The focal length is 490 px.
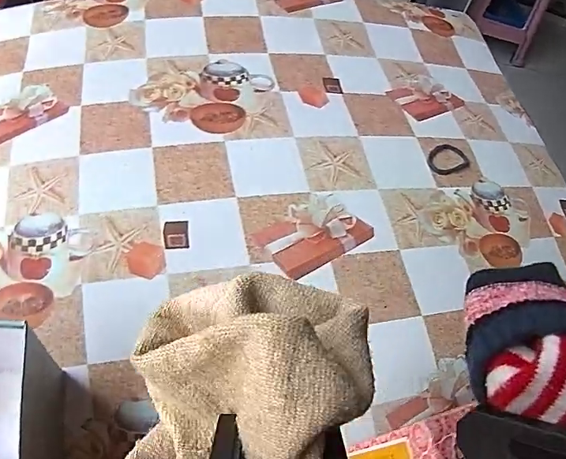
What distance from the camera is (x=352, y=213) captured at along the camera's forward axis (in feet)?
1.374

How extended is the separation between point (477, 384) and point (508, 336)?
0.017 metres

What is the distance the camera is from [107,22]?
485mm

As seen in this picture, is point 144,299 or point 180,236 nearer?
point 144,299

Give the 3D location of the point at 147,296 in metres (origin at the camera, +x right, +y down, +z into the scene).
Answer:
(-0.100, 0.048, 0.344)

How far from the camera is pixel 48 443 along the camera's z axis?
239mm

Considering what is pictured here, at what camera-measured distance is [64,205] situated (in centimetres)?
37.0

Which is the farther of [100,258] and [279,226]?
[279,226]

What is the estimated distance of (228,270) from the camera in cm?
36.9

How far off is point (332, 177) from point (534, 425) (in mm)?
346

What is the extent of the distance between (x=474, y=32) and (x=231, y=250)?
50.4 cm

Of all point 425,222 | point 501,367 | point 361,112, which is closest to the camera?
point 501,367

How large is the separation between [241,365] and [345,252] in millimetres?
305

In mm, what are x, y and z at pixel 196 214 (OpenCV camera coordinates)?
(-69, -13, 388)

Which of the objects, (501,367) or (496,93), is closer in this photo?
(501,367)

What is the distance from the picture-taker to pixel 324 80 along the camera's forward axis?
0.503 m

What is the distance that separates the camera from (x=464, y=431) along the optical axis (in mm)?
123

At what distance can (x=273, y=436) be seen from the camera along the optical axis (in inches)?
3.48

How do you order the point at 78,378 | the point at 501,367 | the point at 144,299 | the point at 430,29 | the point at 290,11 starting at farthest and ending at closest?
the point at 430,29, the point at 290,11, the point at 144,299, the point at 78,378, the point at 501,367

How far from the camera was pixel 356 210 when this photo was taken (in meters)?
0.422

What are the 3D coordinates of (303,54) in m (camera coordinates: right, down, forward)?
(0.023, -0.197, 0.519)

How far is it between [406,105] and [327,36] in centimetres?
12.6

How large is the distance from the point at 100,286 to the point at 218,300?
0.255m
